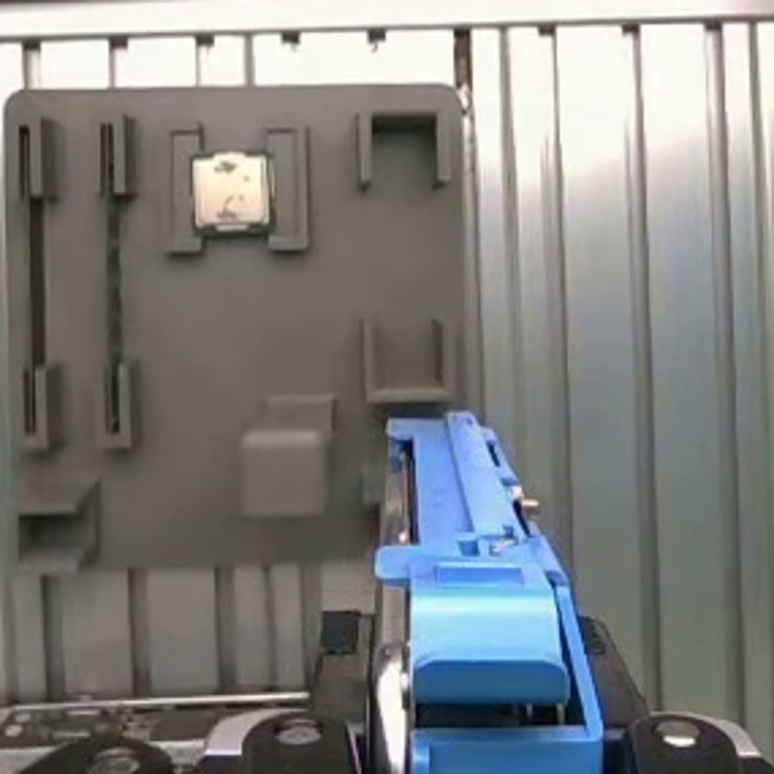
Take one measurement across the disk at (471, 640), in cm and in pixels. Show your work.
True span ≈ 2.5 cm
Opposite edges: (376, 640), (582, 640)
Apparent span = 582 - 376 = 206 px
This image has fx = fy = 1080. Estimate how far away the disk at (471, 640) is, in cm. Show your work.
Distance = focal length × true span / apparent span = 1080 × 2.5 / 206 = 13.1 cm
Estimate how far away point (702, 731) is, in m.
0.109
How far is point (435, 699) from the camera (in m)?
0.115
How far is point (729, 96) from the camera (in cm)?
50.3
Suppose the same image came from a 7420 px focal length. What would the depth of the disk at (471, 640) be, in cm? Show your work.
Distance = focal length × true span / apparent span = 7420 × 2.5 / 206 = 90.0 cm
